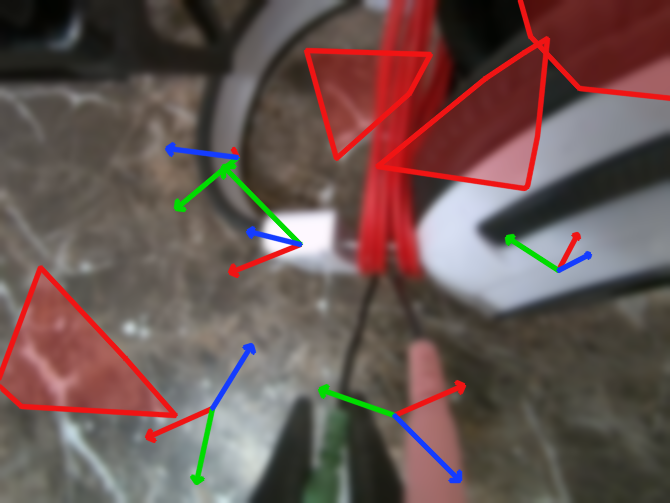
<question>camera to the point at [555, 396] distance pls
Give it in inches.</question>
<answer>4.7 inches</answer>
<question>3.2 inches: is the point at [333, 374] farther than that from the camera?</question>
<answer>yes</answer>
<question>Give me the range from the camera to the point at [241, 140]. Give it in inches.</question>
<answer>7.3 inches</answer>
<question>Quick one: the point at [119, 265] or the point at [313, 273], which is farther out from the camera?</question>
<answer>the point at [119, 265]</answer>
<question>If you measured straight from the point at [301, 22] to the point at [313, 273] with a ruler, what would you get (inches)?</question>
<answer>6.3 inches</answer>
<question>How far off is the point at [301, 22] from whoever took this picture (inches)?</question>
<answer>7.4 inches</answer>
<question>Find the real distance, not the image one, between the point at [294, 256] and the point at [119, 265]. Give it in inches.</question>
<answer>6.2 inches</answer>
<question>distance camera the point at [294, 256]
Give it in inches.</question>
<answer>4.5 inches</answer>
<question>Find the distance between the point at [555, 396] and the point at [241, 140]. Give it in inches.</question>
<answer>8.2 inches</answer>
